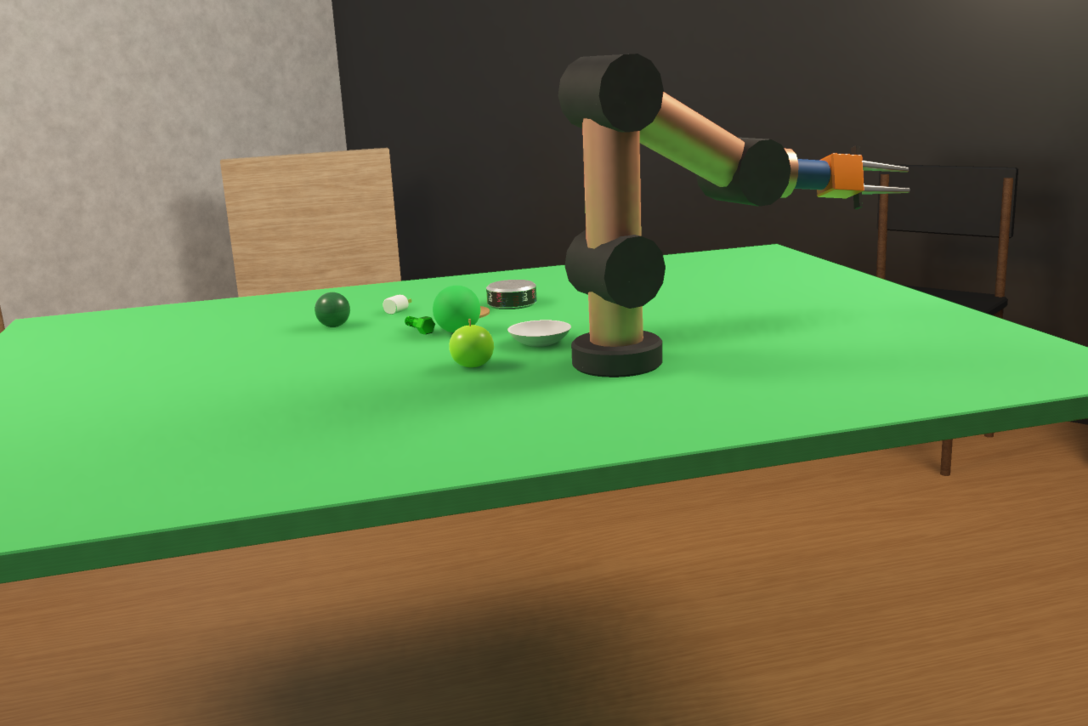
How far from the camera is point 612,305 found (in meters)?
1.324

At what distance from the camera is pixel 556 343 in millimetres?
1500

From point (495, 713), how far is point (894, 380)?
114.1cm

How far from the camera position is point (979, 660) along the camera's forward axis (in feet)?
6.929

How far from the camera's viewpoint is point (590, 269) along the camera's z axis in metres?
1.311

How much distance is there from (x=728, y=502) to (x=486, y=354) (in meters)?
1.690

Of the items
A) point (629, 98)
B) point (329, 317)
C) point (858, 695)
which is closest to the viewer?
point (629, 98)

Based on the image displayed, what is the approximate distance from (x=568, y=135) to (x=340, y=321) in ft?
9.779

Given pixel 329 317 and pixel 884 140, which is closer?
pixel 329 317

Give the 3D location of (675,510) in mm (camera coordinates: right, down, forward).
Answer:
(368, 413, 2881)

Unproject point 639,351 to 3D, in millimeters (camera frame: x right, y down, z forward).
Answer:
(123, -15, 1322)

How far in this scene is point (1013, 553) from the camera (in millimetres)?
2546

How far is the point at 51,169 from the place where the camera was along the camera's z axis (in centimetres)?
429.4

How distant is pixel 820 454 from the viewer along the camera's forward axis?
1106 mm

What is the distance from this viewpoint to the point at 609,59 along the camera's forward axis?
1.235m

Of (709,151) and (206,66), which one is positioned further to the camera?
(206,66)

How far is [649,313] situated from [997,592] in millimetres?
1286
